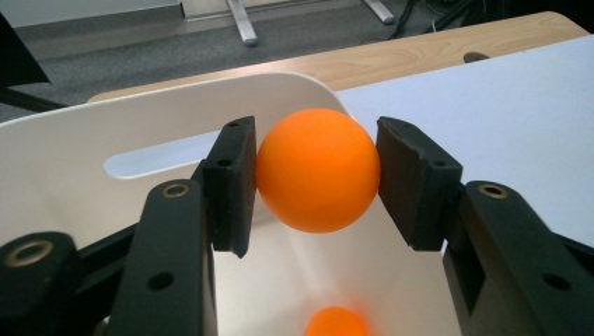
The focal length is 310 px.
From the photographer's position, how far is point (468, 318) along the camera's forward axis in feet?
0.222

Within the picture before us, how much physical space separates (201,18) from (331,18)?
713 millimetres

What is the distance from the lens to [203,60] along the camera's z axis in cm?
142.4

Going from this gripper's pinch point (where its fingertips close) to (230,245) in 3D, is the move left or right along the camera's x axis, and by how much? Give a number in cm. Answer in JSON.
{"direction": "left", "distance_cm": 2.4}

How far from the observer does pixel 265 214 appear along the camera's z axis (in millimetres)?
272

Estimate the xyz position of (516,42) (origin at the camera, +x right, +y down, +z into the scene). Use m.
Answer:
(0.369, -0.211, 0.506)

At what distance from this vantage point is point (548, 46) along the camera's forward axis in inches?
18.36

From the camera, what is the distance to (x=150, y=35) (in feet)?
4.910

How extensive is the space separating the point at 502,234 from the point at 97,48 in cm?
177.0

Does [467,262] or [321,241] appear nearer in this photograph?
[467,262]

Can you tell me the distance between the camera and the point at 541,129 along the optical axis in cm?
36.3

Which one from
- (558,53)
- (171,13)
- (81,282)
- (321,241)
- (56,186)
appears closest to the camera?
(81,282)

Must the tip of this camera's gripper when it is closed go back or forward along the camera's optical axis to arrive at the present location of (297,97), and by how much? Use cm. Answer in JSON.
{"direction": "forward", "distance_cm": 6.5}

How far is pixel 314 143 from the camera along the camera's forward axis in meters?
0.101

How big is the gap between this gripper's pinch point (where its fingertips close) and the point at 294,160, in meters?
0.010

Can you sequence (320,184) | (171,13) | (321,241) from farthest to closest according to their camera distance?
(171,13) → (321,241) → (320,184)

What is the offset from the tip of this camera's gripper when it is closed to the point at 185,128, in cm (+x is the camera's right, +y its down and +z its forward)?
(-6.9, -1.9, 6.7)

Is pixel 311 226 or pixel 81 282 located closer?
pixel 81 282

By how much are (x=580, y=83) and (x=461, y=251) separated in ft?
1.679

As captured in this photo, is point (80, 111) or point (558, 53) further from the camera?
point (558, 53)

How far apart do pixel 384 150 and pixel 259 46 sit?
1546mm

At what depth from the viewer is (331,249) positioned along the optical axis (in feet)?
0.758

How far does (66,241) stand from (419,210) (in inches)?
3.32

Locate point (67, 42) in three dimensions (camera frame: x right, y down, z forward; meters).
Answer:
(-1.082, -0.595, 1.425)

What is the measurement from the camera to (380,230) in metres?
0.161

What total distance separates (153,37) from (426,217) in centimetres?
172.7

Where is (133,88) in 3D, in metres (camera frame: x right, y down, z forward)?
(-0.197, -0.096, 0.365)
